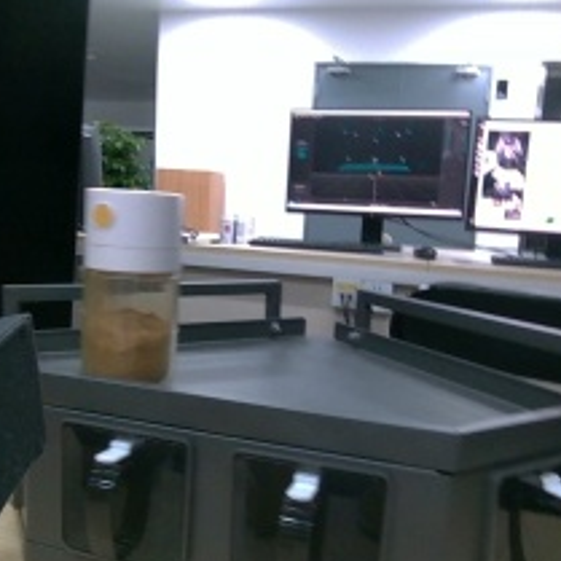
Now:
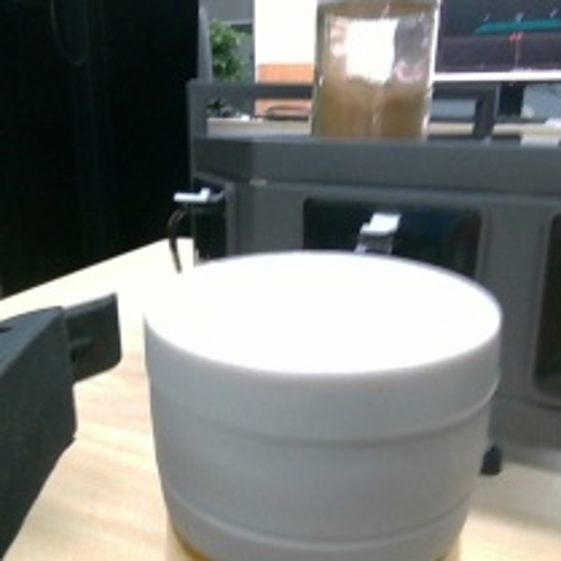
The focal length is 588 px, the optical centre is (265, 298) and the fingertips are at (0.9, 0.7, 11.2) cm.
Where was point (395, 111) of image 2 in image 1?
[143, 352]
